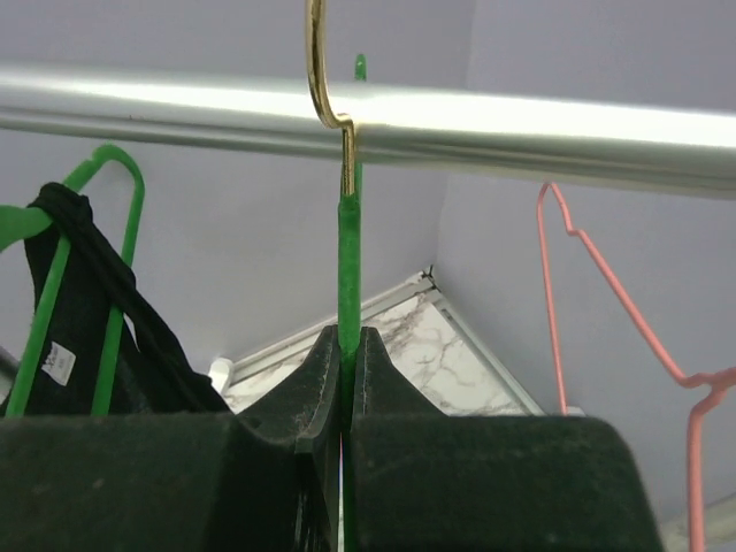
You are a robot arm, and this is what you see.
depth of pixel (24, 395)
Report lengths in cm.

Roughly 21.7 centimetres.

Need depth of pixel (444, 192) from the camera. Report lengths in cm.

68.2 centimetres, roughly.

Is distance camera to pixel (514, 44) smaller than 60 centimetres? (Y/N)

Y

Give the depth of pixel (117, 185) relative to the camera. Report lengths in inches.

16.1 inches from the camera.

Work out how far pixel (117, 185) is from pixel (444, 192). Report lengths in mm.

About 440 millimetres apart.

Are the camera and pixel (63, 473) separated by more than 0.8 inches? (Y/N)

Y

